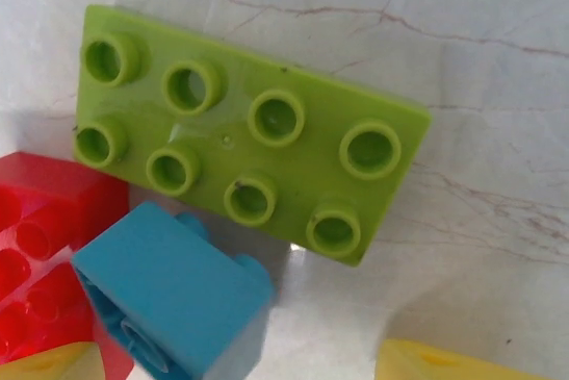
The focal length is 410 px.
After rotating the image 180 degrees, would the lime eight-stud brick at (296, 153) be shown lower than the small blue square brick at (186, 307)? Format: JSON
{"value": "yes"}
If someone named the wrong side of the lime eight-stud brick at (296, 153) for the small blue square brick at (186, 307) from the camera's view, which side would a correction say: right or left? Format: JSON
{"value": "left"}
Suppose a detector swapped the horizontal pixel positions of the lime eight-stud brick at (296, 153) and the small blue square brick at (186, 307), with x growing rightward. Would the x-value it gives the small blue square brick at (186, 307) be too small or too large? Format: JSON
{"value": "too large"}
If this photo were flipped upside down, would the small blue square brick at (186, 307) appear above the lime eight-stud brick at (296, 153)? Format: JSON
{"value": "yes"}
